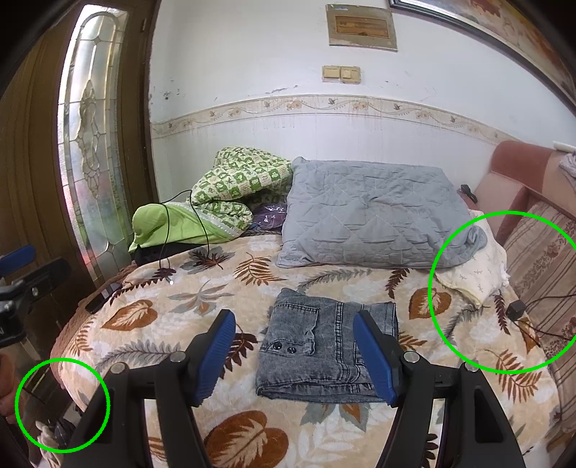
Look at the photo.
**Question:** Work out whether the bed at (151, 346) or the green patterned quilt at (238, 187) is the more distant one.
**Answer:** green patterned quilt

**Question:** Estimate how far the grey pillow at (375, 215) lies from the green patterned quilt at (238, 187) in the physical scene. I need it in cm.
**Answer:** 45.3

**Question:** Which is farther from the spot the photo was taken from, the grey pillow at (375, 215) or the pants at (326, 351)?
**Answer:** grey pillow

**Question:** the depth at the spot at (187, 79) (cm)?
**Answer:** 83.8

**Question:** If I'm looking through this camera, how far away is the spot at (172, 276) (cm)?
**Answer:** 59.7

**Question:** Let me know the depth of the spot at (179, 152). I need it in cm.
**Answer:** 105.5

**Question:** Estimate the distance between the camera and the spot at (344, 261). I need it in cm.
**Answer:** 62.5

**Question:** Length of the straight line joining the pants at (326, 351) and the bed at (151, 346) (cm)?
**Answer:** 34.5

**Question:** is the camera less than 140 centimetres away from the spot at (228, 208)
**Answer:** yes

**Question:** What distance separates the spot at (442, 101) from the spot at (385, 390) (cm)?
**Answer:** 118.8

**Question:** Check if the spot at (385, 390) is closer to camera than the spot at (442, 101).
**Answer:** yes

